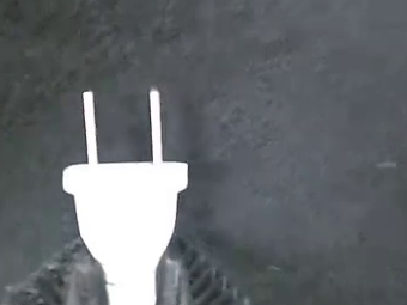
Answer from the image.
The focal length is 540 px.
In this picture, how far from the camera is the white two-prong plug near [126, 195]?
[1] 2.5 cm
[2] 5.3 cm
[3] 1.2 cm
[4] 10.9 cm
[4] 10.9 cm
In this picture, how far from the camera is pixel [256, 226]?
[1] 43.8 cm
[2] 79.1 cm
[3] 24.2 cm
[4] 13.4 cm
[4] 13.4 cm
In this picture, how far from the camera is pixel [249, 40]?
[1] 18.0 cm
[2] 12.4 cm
[2] 12.4 cm
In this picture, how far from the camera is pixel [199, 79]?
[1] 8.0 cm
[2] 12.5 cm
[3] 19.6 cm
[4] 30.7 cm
[2] 12.5 cm
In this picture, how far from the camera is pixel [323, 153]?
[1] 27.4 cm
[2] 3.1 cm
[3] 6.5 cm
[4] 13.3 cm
[4] 13.3 cm
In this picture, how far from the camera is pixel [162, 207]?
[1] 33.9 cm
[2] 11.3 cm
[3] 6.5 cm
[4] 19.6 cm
[2] 11.3 cm
